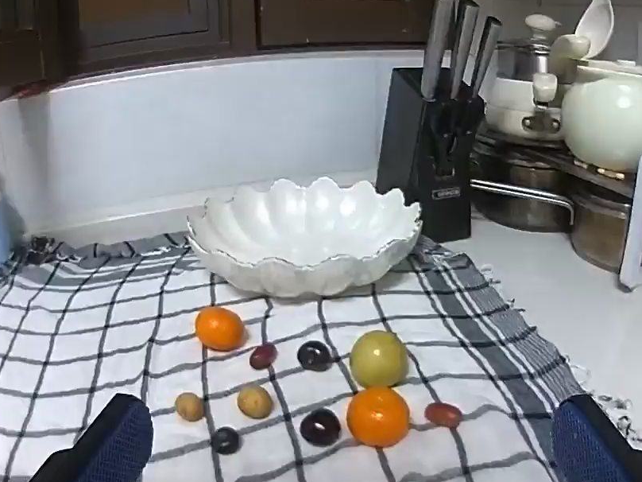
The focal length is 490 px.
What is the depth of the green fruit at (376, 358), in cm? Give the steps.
Real size ~ 4.7 cm
Edge pixels: (349, 359), (407, 357)
Apparent size = sqrt((407 - 349)**2 + (359 - 357)**2) = 58 px
Depth = focal length * real size / apparent size = 490 * 4.7 / 58 = 39.7 cm
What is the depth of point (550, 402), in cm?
36.4
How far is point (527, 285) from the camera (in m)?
0.552
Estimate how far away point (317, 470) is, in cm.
31.4
